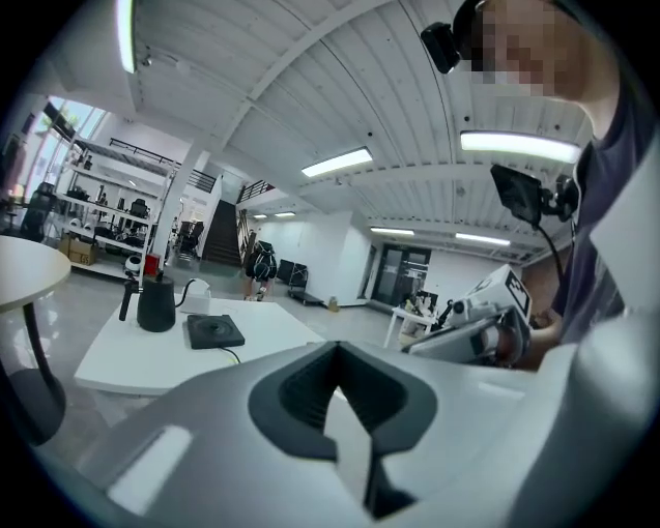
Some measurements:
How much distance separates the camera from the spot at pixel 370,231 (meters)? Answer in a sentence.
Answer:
Seen from the camera, the spot at pixel 370,231 lies at a depth of 4.93 meters.
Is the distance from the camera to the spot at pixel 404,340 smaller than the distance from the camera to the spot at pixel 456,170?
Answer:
No
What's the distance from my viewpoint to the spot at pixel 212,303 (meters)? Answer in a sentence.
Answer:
From the lens, the spot at pixel 212,303 is about 0.67 meters away.
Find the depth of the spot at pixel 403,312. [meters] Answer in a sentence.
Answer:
Looking through the camera, the spot at pixel 403,312 is about 2.08 meters away.
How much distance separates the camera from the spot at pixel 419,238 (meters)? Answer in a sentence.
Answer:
The distance between the camera and the spot at pixel 419,238 comes out to 4.55 meters.
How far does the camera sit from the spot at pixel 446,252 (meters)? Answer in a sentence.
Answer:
The spot at pixel 446,252 appears at a camera distance of 4.52 meters.
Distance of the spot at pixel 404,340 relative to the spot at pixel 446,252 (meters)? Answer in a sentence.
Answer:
The vector from the spot at pixel 446,252 to the spot at pixel 404,340 has a length of 3.57 meters.
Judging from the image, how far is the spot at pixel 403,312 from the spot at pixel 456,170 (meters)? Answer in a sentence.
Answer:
The Euclidean distance from the spot at pixel 403,312 to the spot at pixel 456,170 measures 2.14 meters.
